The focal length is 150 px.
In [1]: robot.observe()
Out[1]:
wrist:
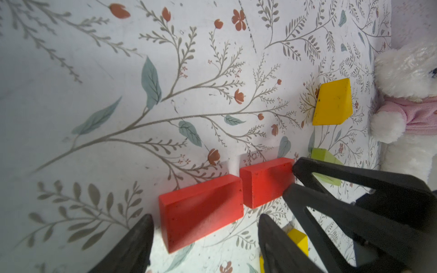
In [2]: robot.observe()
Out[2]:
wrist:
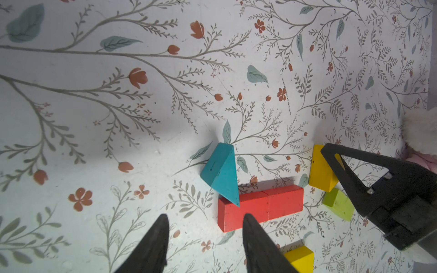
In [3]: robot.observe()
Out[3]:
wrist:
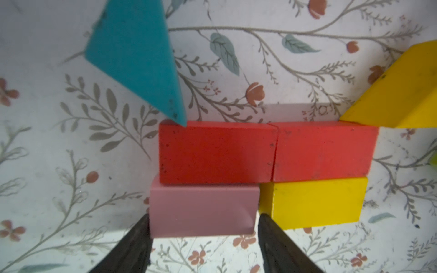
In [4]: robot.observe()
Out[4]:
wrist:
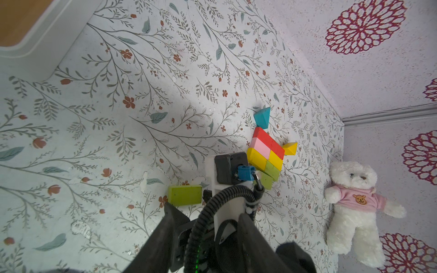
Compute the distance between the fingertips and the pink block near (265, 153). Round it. Approximately 0.33m
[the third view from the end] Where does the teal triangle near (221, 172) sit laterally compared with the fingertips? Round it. Right 0.01m
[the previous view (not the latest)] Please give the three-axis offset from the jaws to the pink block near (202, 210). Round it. Left 0.00m; up 0.02m; back 0.01m
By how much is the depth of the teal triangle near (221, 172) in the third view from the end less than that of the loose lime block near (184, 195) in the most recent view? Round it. 0.12m
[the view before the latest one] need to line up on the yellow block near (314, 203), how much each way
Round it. Right 0.07m; up 0.01m
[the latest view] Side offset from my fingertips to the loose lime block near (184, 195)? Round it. Left 0.04m
